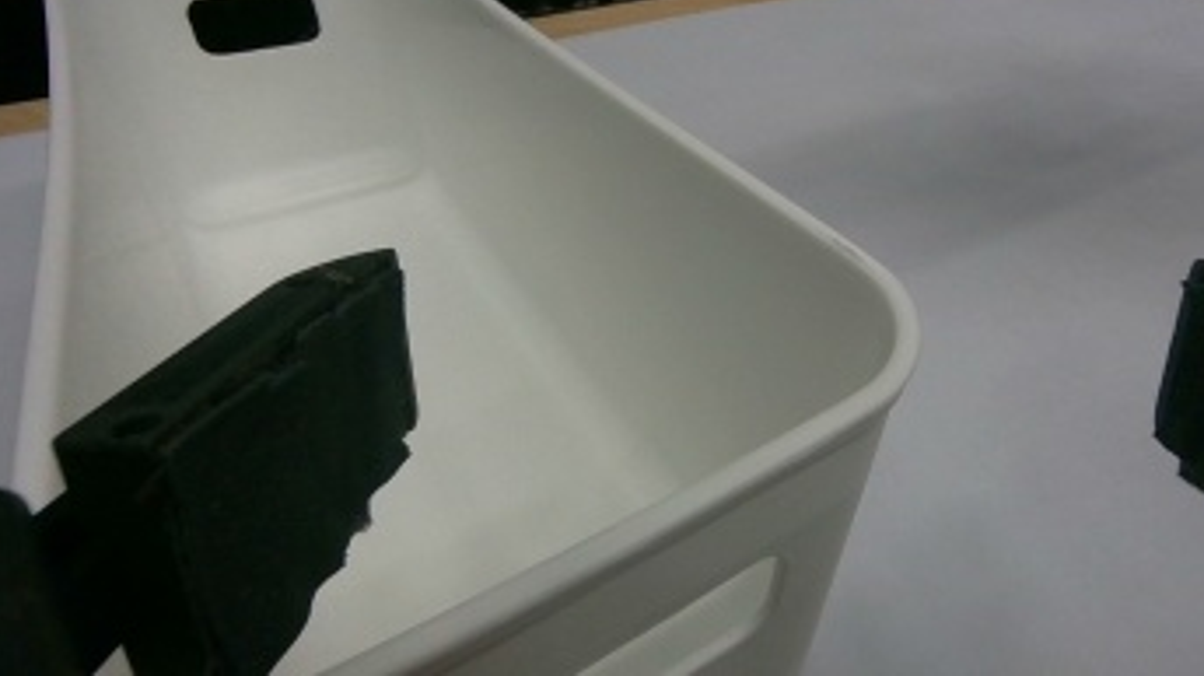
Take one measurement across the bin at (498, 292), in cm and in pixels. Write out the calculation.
True span ≈ 11.6 cm
Opposite edges: (38, 279), (915, 332)
Span in pixels = √((915 - 38)² + (332 - 279)²) = 879 px
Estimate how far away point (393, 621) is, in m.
0.163
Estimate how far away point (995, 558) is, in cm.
18.0
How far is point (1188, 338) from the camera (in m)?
0.073
